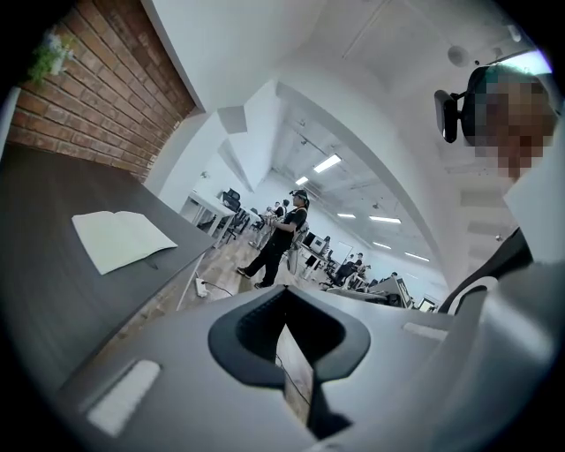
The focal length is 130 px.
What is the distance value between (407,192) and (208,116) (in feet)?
6.978

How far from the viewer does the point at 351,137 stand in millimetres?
1119

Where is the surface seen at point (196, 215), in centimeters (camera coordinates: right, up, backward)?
(-148.4, 13.7, -202.4)

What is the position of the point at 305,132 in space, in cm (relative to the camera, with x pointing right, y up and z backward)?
(51.0, 214.6, -276.9)

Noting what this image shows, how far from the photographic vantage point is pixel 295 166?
4.452 meters

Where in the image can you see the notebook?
[124, 237]

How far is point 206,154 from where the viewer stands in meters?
1.043

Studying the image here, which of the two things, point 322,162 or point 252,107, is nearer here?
point 252,107

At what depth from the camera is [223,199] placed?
2.668 metres

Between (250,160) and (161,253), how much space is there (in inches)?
100.18

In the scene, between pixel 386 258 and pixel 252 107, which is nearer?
pixel 252 107

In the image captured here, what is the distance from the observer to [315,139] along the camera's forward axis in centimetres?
284.2

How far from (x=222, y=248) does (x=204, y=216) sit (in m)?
0.706

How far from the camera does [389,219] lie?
133.46 inches

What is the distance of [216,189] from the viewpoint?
7.476ft

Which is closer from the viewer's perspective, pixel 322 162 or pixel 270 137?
pixel 270 137

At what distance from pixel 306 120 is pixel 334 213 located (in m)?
3.052

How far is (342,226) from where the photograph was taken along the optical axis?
14.519 ft
